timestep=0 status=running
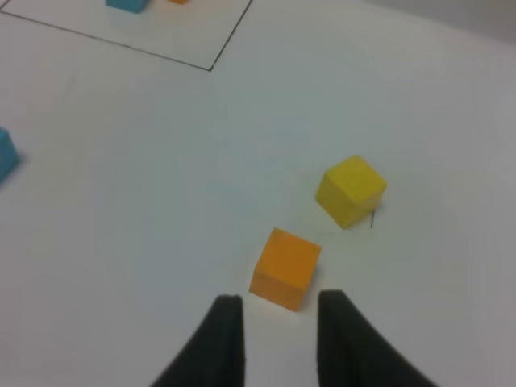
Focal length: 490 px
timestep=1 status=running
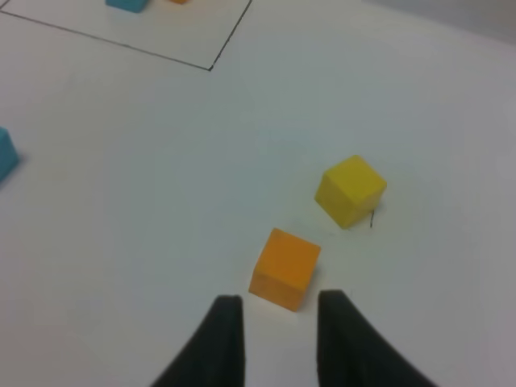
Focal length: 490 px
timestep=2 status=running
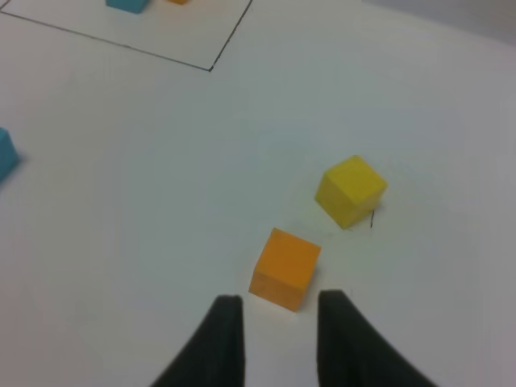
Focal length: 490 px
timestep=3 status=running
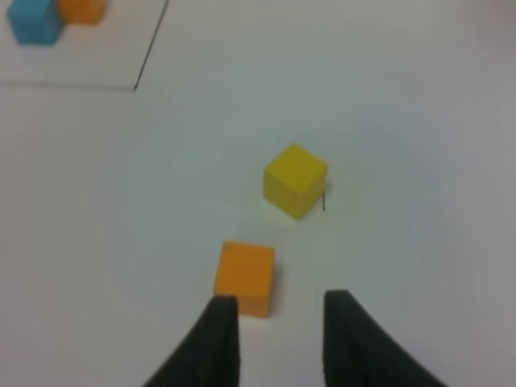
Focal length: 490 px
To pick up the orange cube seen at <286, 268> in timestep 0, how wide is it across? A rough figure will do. Approximately 4 centimeters
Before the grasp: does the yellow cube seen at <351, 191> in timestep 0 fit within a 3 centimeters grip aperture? Nope
